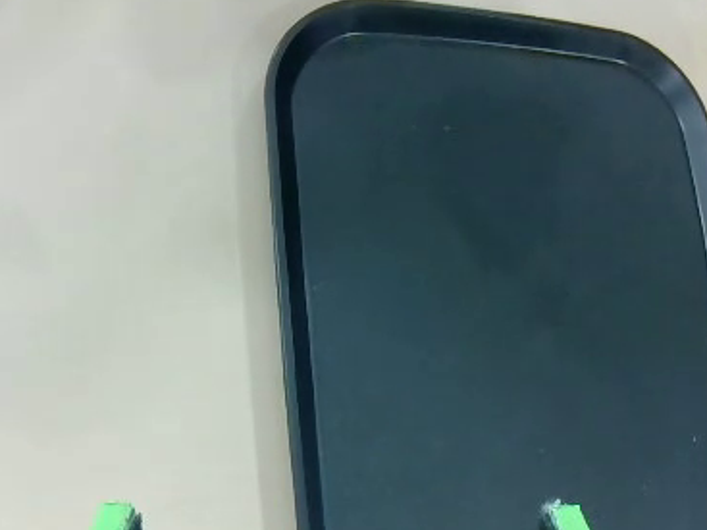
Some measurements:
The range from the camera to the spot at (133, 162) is 303 mm.
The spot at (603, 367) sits 339 mm from the camera.
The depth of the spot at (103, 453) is 272 mm.
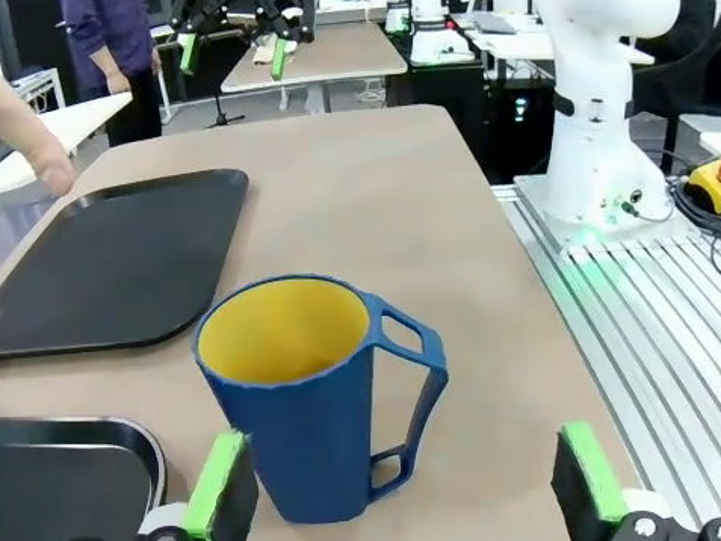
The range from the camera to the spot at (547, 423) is 314 mm.
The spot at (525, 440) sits 305 mm from the camera.
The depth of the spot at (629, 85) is 671 mm.
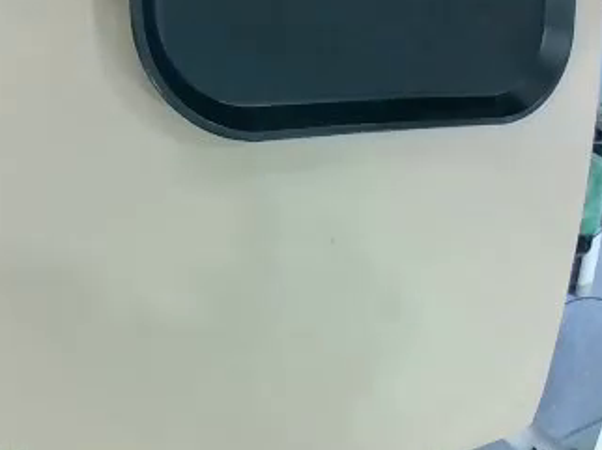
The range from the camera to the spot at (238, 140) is 303 mm.
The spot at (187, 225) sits 316 mm from the camera.
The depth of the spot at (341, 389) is 396 mm.
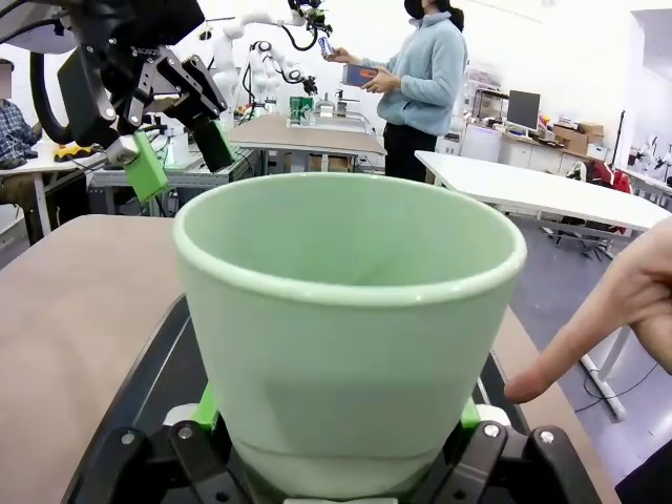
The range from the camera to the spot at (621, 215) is 909 mm.
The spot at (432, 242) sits 116 mm from the camera.
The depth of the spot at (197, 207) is 89 mm.
